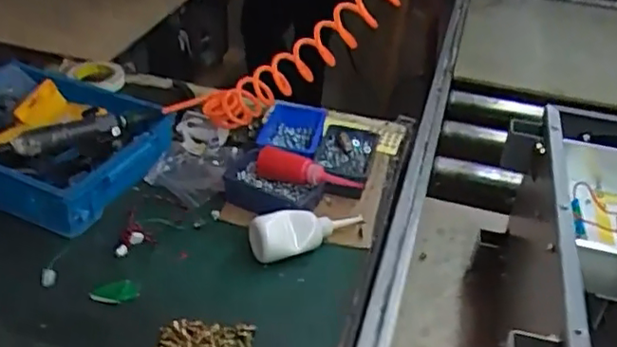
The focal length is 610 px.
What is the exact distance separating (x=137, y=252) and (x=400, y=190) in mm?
502

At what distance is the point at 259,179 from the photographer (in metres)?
0.97

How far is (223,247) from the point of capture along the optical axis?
2.901 ft

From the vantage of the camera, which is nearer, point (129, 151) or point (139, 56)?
point (129, 151)

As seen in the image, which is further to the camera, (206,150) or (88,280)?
(206,150)

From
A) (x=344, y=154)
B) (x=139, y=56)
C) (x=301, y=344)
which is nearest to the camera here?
(x=301, y=344)

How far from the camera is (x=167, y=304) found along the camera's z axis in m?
0.80

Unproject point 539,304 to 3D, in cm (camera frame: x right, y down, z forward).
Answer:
(28.4, 16.1, 75.5)

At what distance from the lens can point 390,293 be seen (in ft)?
2.87

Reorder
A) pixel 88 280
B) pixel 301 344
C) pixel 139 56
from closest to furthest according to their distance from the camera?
1. pixel 301 344
2. pixel 88 280
3. pixel 139 56

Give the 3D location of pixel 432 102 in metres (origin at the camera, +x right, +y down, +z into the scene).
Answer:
(0.269, -0.154, 1.336)

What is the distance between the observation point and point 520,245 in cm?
84.6

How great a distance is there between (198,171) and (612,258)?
0.69m

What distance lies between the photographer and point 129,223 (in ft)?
2.98

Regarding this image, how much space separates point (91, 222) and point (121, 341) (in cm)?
23.4

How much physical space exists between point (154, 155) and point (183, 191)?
0.10 meters

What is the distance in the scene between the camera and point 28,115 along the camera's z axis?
1038 millimetres

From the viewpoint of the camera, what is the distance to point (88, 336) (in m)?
0.77

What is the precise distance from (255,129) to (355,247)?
41.4 cm

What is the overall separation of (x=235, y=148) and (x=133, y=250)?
0.28 meters

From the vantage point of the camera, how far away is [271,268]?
0.87m

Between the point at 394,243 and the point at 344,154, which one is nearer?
the point at 394,243

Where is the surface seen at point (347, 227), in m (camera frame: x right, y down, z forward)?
(0.061, 0.082, 0.944)
